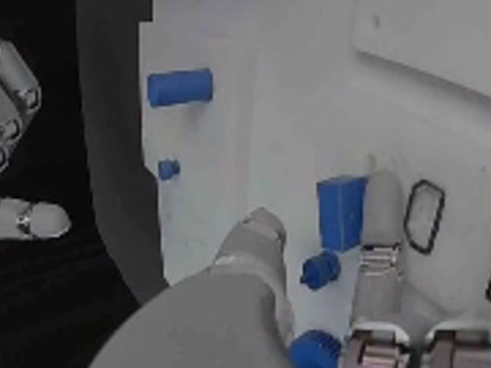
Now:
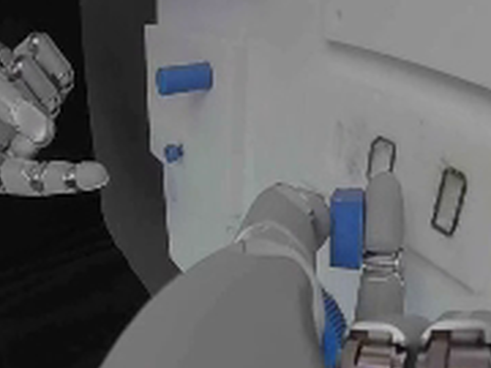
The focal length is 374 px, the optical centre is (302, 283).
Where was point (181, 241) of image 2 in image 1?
[174, 263]
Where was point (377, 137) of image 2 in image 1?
[421, 180]
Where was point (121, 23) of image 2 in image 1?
[115, 19]
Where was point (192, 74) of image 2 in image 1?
[189, 83]
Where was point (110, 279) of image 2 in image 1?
[107, 287]
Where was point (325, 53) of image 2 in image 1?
[355, 67]
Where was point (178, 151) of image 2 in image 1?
[173, 167]
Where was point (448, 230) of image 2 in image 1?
out of view
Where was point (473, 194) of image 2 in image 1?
out of view
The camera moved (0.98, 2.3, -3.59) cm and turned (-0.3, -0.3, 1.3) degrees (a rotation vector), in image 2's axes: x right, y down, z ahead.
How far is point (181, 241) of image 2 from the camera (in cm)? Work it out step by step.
Same point in image 1: (174, 263)
Lens distortion: too large to triangulate
Depth by eye: about 38.2 cm
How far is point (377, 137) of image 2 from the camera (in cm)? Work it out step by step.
Same point in image 1: (421, 180)
Lens distortion: too large to triangulate
Depth by eye: about 17.4 cm
